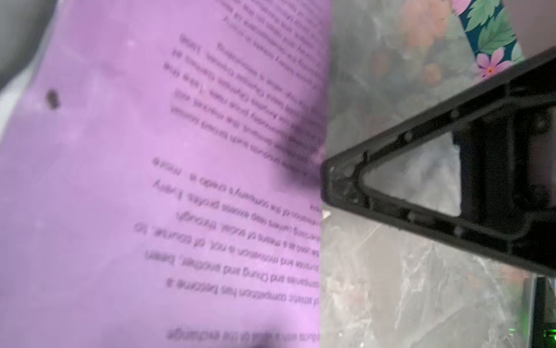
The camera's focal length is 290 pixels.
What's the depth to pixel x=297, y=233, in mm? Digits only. 126
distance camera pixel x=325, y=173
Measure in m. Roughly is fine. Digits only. 0.10
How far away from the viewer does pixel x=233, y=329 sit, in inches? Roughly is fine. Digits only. 4
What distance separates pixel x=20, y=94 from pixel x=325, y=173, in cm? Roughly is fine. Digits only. 8
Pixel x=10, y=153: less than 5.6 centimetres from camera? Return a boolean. False
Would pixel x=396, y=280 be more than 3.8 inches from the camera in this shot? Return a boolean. True
